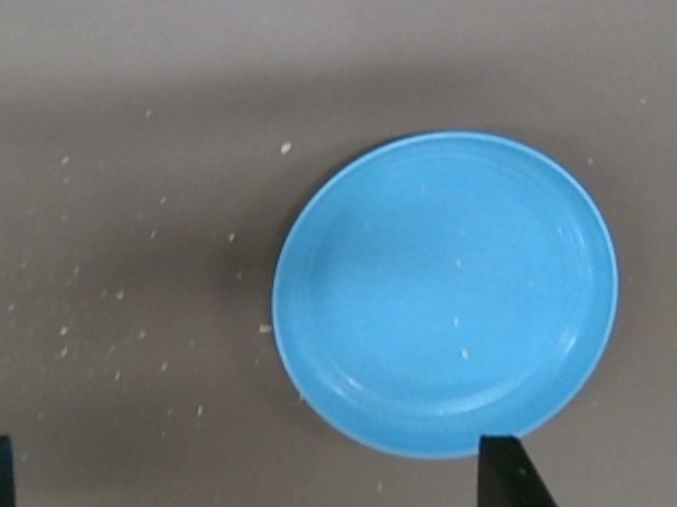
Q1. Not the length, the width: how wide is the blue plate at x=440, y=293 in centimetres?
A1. Approximately 19.7 centimetres.

